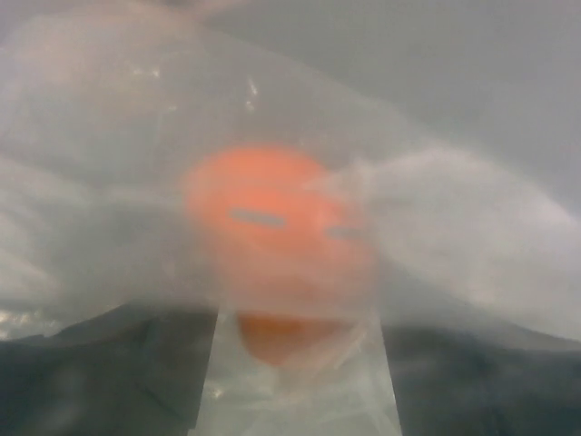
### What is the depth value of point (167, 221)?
17.2 centimeters

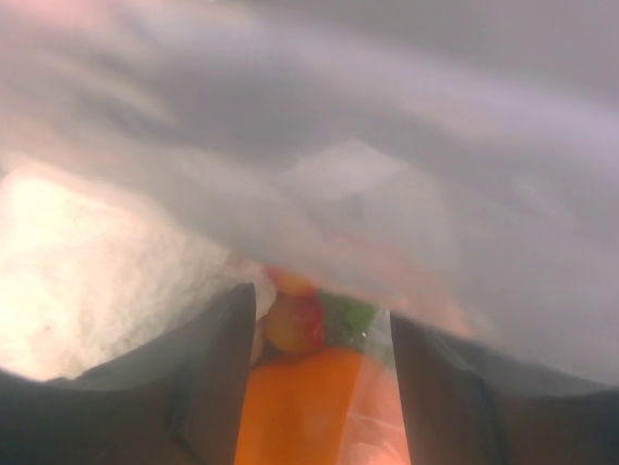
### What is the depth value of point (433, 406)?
8.6 centimeters

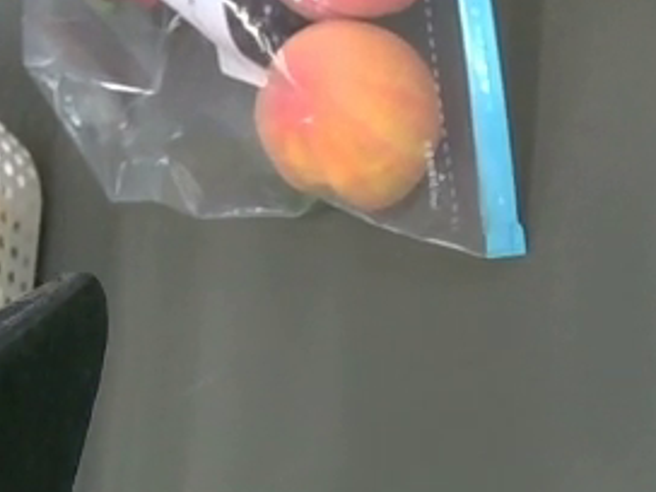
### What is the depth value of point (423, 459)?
36.7 centimeters

